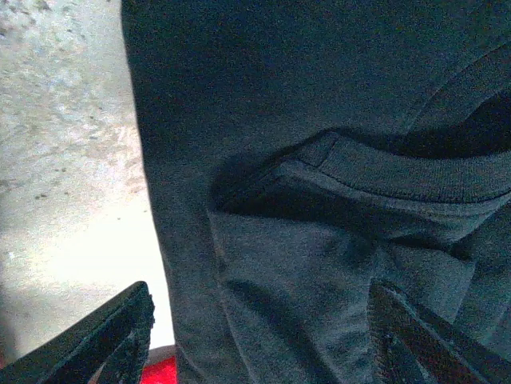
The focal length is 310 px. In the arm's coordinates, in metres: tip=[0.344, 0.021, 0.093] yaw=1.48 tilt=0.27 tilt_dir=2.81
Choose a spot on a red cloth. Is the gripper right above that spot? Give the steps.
Red cloth: at (162, 372)
Going straight down, the gripper lands at: (254, 250)
Error right in the picture ≈ -0.055 m
Error up in the picture ≈ -0.096 m
Picture right, in the arm's axes = (cos(yaw), sin(yaw)) = (cos(1.48), sin(1.48)) = (0.091, 0.996)
Picture up, in the arm's axes = (-sin(yaw), cos(yaw)) = (-0.996, 0.091)
Move = error right × picture right + error up × picture up = -0.055 × (0.091, 0.996) + (-0.096) × (-0.996, 0.091) = (0.091, -0.064) m
Goal = tip + move = (0.344, 0.021) + (0.091, -0.064) = (0.435, -0.043) m
Length of the move = √(0.091² + (-0.064)²) = 0.111 m
Lined up (within 0.02 m)? 0.111 ≥ 0.02, so no
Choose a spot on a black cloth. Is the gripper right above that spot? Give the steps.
Black cloth: at (327, 139)
Going straight down, the gripper lands at: (254, 250)
Error right in the picture ≈ 0.036 m
Error up in the picture ≈ 0.043 m
Picture right, in the arm's axes = (cos(yaw), sin(yaw)) = (cos(1.48), sin(1.48)) = (0.091, 0.996)
Picture up, in the arm's axes = (-sin(yaw), cos(yaw)) = (-0.996, 0.091)
Move = error right × picture right + error up × picture up = 0.036 × (0.091, 0.996) + 0.043 × (-0.996, 0.091) = (-0.040, 0.040) m
Goal = tip + move = (0.344, 0.021) + (-0.040, 0.040) = (0.304, 0.061) m
Length of the move = √((-0.040)² + 0.040²) = 0.057 m
Lined up (within 0.02 m)? 0.057 ≥ 0.02, so no
